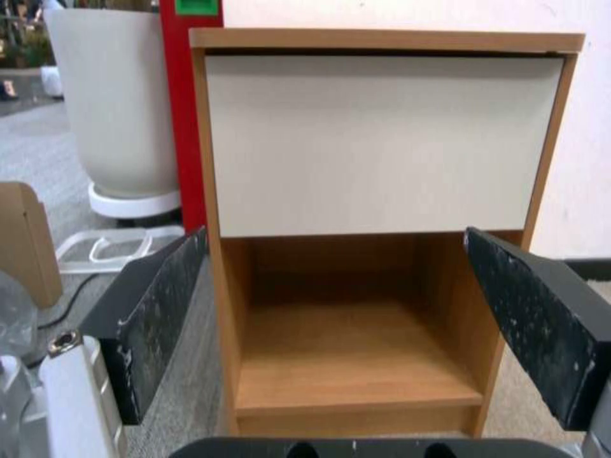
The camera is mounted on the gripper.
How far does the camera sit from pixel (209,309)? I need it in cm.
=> about 73.6 cm
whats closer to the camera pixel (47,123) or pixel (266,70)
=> pixel (266,70)
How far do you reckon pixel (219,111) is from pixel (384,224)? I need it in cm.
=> about 20.3 cm
